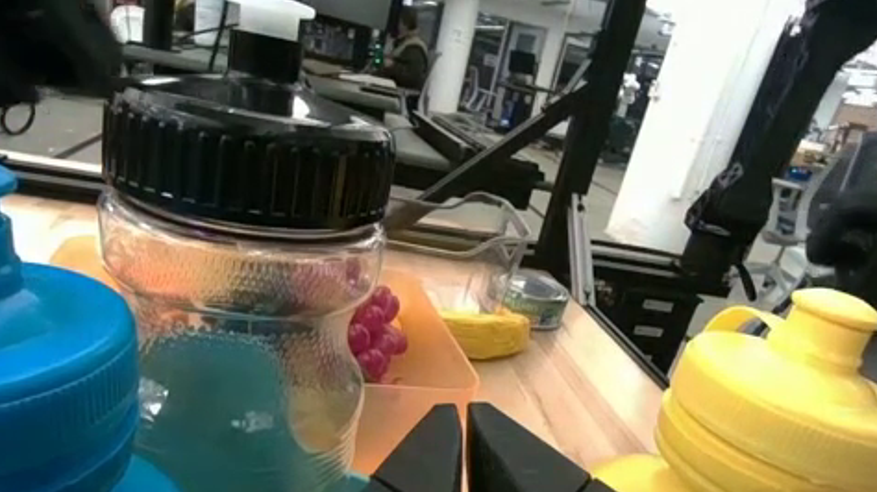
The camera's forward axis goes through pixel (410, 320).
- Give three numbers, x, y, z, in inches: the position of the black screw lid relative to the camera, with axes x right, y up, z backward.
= (-1.4, 1.3, -4.6)
